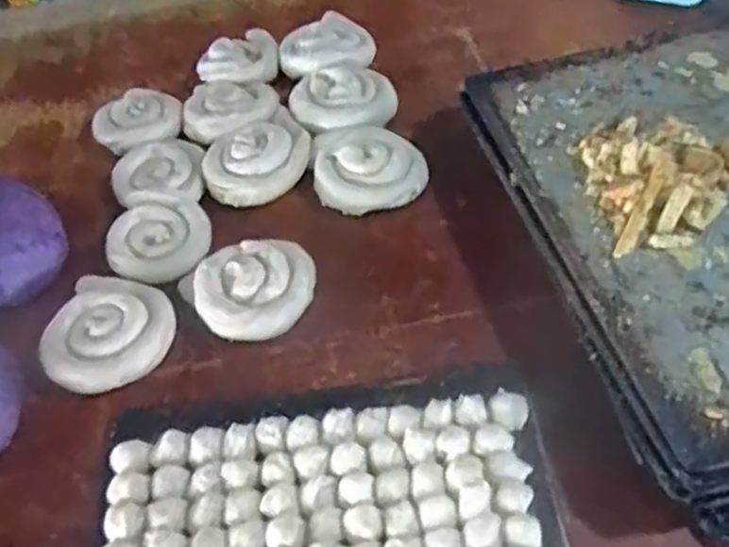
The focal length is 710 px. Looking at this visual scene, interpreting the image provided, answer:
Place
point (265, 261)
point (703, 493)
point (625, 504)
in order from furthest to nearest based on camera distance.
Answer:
point (265, 261), point (625, 504), point (703, 493)

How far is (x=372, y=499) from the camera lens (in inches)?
19.55

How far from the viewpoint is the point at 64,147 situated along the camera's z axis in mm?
826

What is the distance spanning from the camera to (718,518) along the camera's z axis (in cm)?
48.0

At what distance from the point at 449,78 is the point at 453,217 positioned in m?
0.22

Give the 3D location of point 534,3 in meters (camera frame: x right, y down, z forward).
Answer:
(0.221, -0.352, 0.920)

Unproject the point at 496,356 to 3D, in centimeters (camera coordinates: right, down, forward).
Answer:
(10.9, 6.9, 58.6)

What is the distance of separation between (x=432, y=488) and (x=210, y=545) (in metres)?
0.16

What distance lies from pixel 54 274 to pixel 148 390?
0.17m

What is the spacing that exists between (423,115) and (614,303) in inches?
13.24

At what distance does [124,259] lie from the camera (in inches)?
26.03

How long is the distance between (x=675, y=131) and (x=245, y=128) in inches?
16.63

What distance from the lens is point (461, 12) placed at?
0.92 meters

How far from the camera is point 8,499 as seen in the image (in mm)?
555

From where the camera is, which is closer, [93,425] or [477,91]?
[93,425]

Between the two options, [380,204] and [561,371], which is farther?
[380,204]

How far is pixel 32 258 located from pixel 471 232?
0.42 metres

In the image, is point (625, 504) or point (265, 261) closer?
point (625, 504)

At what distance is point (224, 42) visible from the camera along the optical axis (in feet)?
2.78

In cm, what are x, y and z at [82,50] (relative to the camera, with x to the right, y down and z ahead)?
(-37.9, -30.1, 95.1)

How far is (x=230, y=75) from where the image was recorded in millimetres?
828

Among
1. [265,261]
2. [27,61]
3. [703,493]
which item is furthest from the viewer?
[27,61]

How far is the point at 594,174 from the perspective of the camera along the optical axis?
2.047ft
